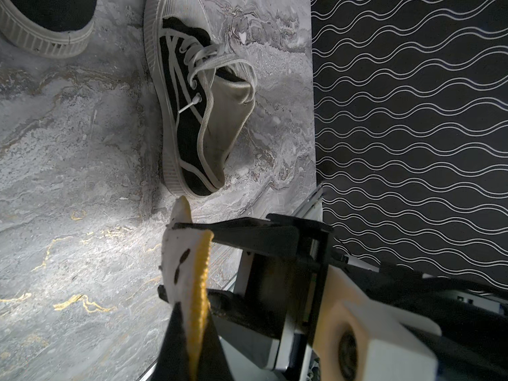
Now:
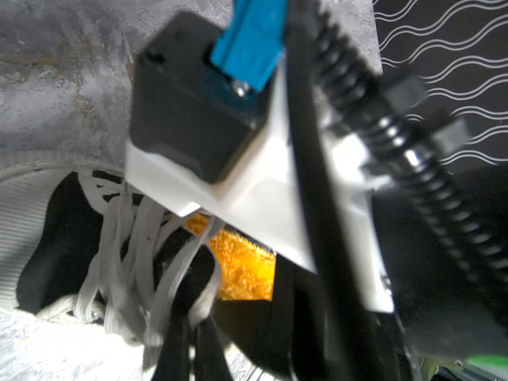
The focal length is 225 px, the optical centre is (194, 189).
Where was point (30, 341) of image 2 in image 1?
[88, 243]
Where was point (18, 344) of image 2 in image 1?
[82, 243]
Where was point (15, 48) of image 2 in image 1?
[113, 71]
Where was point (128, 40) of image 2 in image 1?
hidden
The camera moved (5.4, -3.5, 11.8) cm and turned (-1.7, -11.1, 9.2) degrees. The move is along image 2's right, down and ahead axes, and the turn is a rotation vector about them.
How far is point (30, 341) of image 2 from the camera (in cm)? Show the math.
Same point in image 1: (88, 243)
Lens distortion: small, but non-square pixels can throw off triangulation
Depth by eye ≈ 15.3 cm
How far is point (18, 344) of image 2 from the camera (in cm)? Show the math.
Same point in image 1: (82, 243)
Lens distortion: small, but non-square pixels can throw off triangulation
Depth by eye ≈ 14.9 cm
